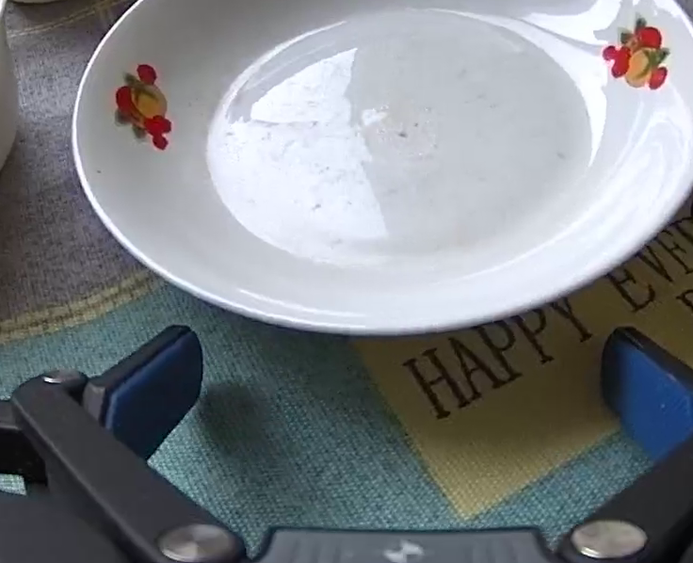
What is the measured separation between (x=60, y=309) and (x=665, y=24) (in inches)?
7.43

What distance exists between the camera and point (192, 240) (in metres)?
0.163

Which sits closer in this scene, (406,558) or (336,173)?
(406,558)

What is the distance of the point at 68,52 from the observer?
0.249 metres

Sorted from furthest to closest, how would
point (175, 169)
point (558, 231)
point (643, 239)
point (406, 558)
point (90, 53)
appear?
1. point (90, 53)
2. point (175, 169)
3. point (558, 231)
4. point (643, 239)
5. point (406, 558)

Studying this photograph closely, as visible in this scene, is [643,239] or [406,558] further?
[643,239]

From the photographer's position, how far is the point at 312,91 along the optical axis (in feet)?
0.691

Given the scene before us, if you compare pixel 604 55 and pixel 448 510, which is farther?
pixel 604 55

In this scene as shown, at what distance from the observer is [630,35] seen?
190 mm

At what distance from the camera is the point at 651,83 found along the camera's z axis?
0.179m

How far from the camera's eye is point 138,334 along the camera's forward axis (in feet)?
0.554

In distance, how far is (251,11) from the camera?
0.224 metres

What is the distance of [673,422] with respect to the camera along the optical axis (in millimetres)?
108

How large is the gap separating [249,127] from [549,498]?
134mm

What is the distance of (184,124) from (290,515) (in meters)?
0.120

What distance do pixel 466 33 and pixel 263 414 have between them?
14.3 cm

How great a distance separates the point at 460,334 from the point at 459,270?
0.016 meters

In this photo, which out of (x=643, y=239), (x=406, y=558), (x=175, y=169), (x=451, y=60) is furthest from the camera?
(x=451, y=60)

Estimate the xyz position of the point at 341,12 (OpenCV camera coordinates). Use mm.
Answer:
(-3, -93, 230)

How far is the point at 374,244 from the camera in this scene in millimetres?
174

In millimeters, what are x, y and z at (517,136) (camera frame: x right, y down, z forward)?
(49, -41, 191)

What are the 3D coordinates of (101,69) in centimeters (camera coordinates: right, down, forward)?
(-7.3, -6.0, 19.0)
